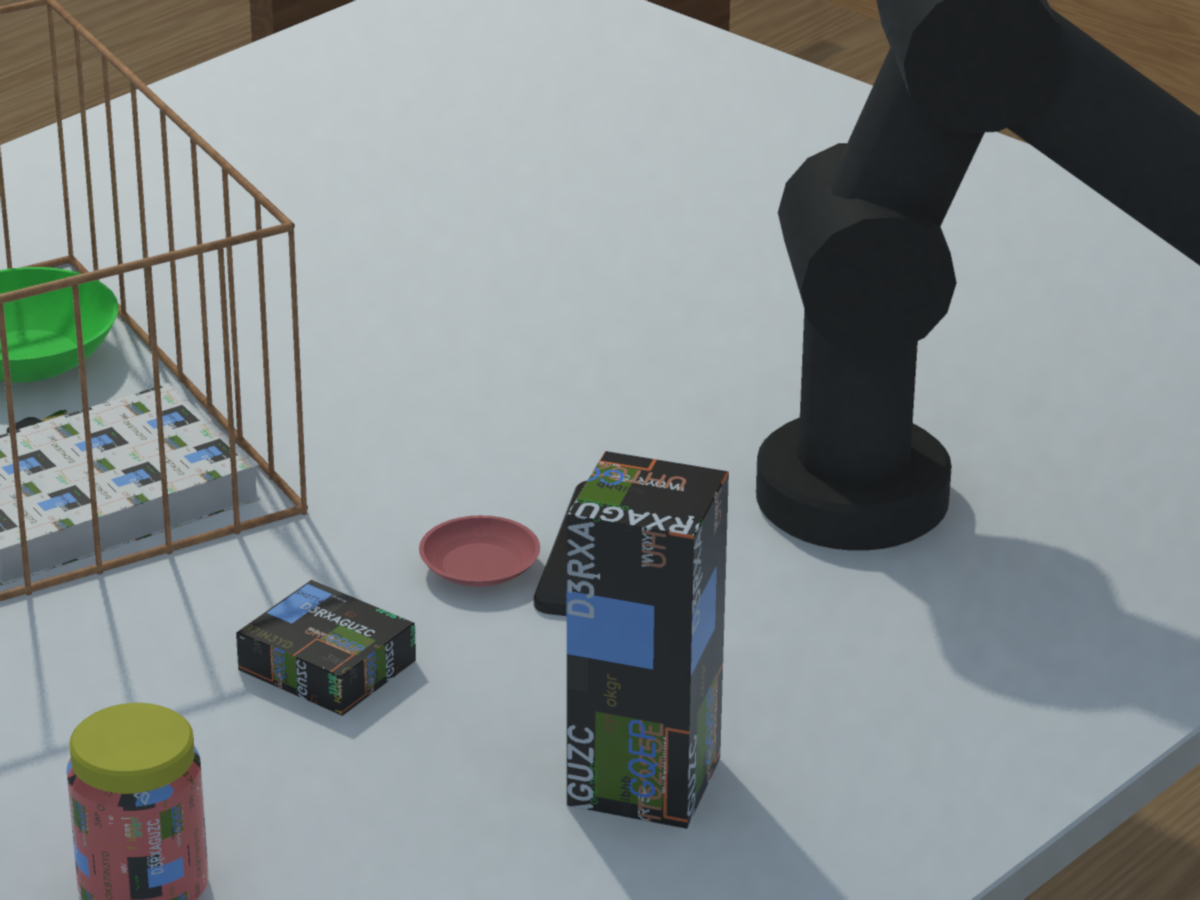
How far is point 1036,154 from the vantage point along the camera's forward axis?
2.657 metres

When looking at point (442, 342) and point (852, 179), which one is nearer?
point (852, 179)

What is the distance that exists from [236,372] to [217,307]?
20.5 centimetres

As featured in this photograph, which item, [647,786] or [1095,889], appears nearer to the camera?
[647,786]

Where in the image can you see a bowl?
(479, 550)

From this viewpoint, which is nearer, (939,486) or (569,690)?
(569,690)

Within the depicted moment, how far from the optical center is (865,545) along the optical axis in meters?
2.157

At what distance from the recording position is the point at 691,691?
1.865 metres

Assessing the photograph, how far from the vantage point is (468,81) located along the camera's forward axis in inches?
108.92

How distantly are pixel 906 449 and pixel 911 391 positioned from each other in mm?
42

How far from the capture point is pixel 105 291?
2.377 m

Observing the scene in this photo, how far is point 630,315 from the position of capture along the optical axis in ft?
7.968

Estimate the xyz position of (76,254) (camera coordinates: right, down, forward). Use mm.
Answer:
(-390, -146, 2504)

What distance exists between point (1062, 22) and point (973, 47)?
0.240 ft

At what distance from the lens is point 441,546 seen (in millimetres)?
2151

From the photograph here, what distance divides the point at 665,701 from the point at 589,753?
2.50 inches

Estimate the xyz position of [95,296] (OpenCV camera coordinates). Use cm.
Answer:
(-35.8, -10.9, 238.6)

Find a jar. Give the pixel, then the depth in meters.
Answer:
(137, 805), 1.792 meters

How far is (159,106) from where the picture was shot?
223.2 centimetres
